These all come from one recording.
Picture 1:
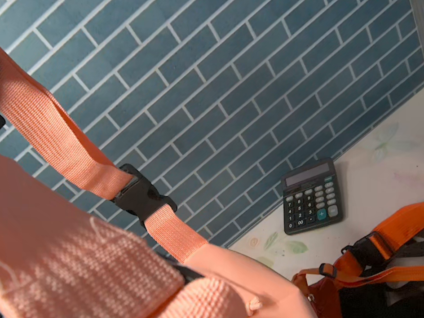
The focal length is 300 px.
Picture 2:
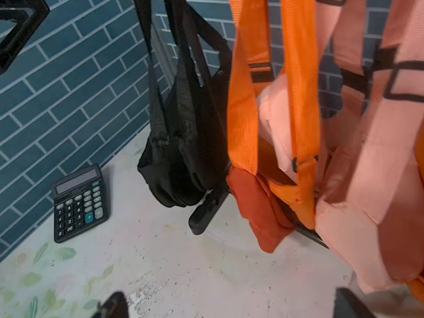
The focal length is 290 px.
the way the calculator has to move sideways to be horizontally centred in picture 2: right.
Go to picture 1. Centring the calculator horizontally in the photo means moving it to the left.
